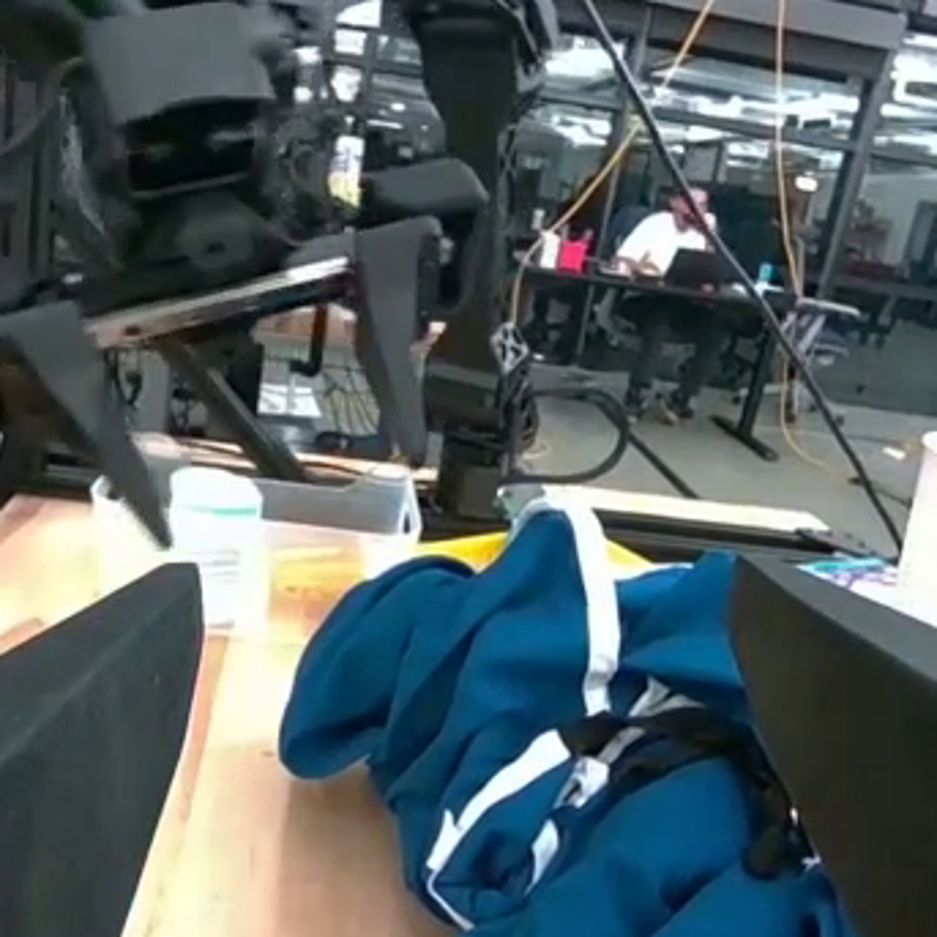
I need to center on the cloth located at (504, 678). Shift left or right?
Right
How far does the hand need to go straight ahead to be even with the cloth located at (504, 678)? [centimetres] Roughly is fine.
~18 centimetres
